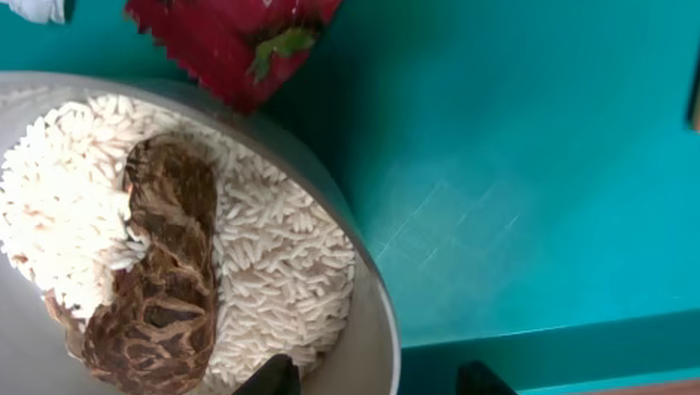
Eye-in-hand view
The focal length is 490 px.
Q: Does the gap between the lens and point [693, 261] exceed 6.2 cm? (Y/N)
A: Y.
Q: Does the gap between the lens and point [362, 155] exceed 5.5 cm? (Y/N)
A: Y.
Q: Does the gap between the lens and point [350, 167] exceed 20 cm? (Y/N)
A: N.
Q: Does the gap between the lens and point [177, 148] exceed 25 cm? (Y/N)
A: N.
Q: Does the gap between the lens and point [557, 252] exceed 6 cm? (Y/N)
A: Y.
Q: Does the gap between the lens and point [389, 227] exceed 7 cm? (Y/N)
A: Y.
